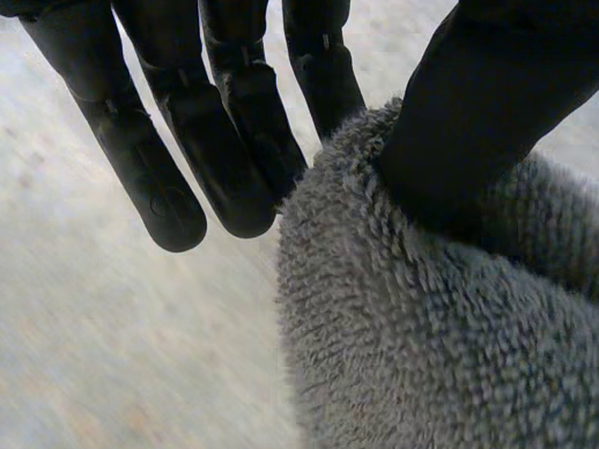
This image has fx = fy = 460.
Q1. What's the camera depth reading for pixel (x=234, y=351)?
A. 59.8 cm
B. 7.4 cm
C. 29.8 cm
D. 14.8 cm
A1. A

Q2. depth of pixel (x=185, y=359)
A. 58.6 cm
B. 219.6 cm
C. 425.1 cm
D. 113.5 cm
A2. A

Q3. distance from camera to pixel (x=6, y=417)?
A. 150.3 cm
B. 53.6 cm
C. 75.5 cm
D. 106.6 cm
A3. B

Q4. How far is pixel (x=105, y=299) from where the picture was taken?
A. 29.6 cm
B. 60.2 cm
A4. B

